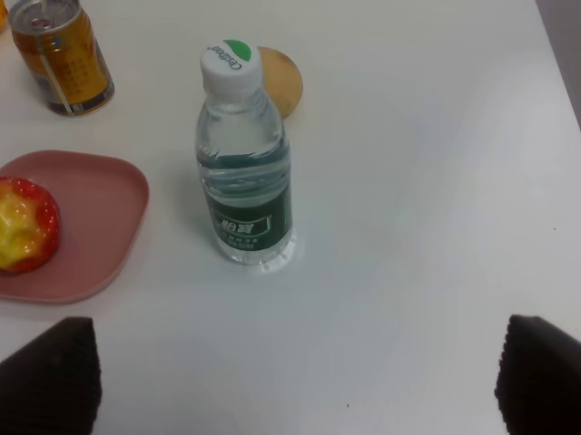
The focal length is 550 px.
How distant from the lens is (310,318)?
15.00 inches

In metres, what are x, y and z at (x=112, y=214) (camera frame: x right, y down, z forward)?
(-0.139, -0.005, 0.434)

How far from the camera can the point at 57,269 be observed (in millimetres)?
404

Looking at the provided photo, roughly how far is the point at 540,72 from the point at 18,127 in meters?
0.496

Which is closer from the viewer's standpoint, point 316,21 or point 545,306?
point 545,306

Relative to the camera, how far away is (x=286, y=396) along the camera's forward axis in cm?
34.9

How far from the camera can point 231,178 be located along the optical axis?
32.1cm

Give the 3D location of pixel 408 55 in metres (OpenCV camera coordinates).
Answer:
(0.121, -0.167, 0.555)

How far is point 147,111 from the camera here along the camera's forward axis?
511 millimetres

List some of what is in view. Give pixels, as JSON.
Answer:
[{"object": "water bottle", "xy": [243, 173]}]

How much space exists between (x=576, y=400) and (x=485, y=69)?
0.507 m

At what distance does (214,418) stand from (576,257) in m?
0.282

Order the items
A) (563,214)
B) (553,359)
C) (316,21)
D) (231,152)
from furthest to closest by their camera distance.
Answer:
(316,21), (563,214), (231,152), (553,359)

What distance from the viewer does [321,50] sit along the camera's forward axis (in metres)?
0.564

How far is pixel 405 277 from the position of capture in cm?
39.9

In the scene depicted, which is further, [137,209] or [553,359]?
[137,209]

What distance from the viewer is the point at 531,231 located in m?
0.421

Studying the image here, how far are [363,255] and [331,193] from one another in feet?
0.213
